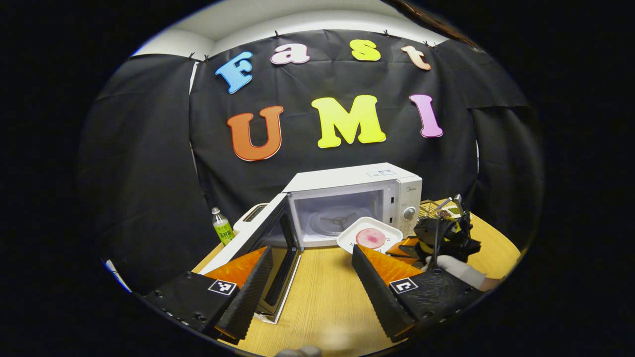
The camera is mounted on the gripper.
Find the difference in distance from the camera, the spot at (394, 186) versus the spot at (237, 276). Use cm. 32.0 cm more distance.
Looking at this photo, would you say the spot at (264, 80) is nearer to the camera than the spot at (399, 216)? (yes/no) No
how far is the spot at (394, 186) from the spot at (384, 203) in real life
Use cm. Estimated: 6.1 cm.
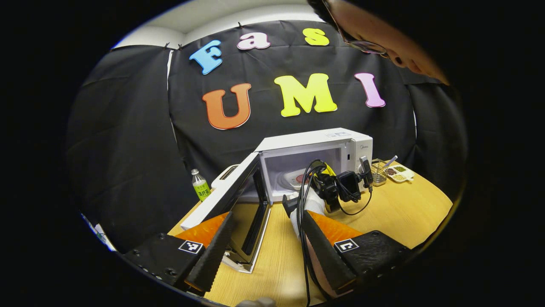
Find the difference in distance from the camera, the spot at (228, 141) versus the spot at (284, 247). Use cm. 47.0 cm more distance.
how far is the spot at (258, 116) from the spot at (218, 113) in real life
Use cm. Estimated: 23.2 cm.
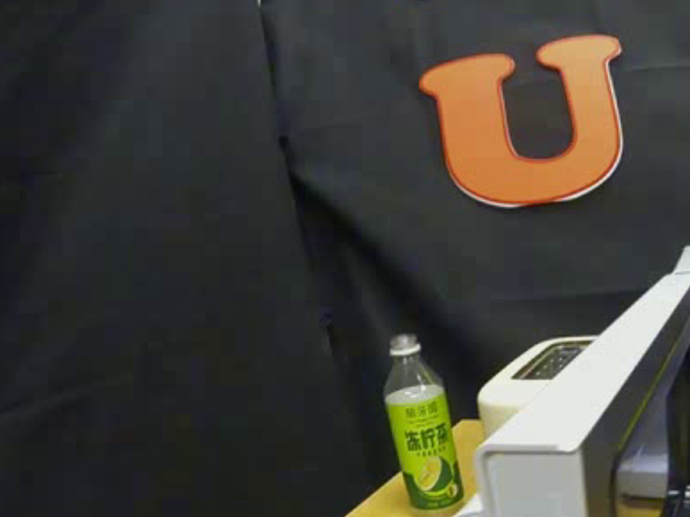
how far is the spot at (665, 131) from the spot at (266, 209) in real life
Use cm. Estimated: 58.2 cm.
